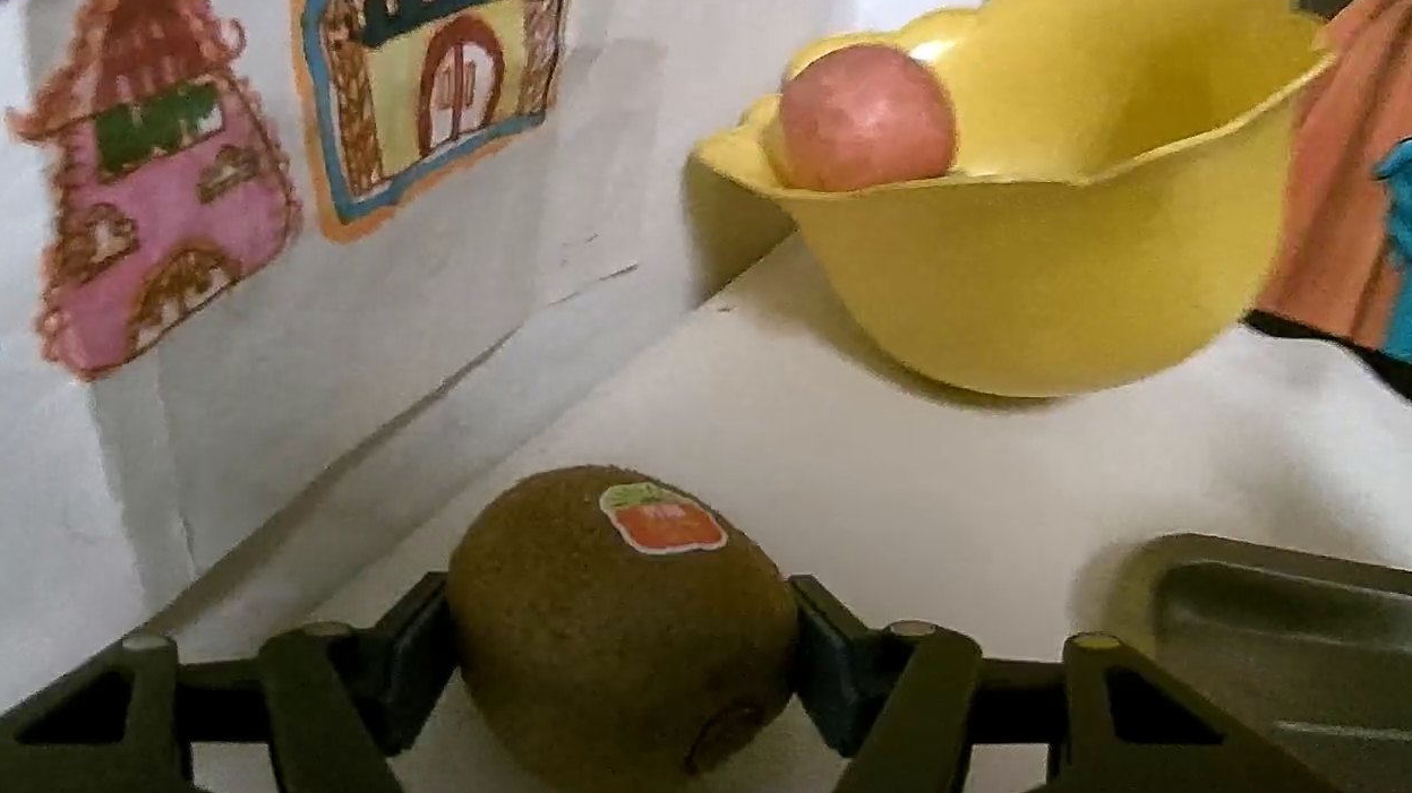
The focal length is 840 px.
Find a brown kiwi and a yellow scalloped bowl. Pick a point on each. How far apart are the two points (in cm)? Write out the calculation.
Brown kiwi: at (626, 632), depth ~ 11.6 cm
Yellow scalloped bowl: at (1105, 218), depth ~ 17.3 cm
Gap in the image plane ~ 13.7 cm
Depth gap = 17.3 - 11.6 = 5.7 cm
Straight-line distance = sqrt(gap in the image plane**2 + depth gap**2) = sqrt(13.7**2 + 5.7**2) = 14.8 cm
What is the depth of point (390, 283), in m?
0.164
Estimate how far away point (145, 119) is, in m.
0.103
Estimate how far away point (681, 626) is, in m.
0.116
